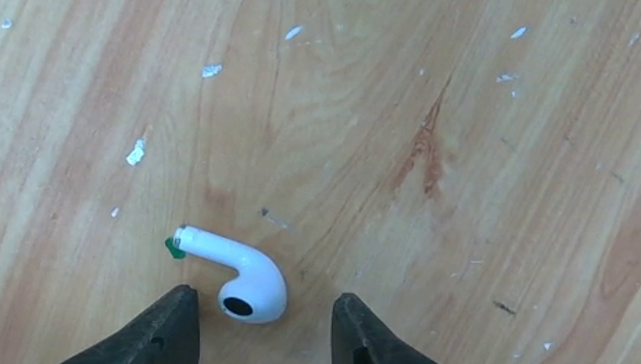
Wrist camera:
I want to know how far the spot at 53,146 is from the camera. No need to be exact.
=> Relative to the camera, the spot at 53,146 sits at a depth of 14 cm.
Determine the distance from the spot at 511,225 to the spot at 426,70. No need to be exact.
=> Taking depth into account, the spot at 511,225 and the spot at 426,70 are 5 cm apart.
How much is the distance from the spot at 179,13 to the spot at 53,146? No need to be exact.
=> A straight line from the spot at 179,13 to the spot at 53,146 would be 4 cm long.
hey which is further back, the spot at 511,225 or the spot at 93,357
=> Ranking the spot at 511,225 and the spot at 93,357 by depth, the farther comes out as the spot at 511,225.
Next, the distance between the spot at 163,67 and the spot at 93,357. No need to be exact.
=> The Euclidean distance from the spot at 163,67 to the spot at 93,357 measures 7 cm.
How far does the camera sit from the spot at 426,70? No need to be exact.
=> Along the camera's viewing axis, the spot at 426,70 is 15 cm out.
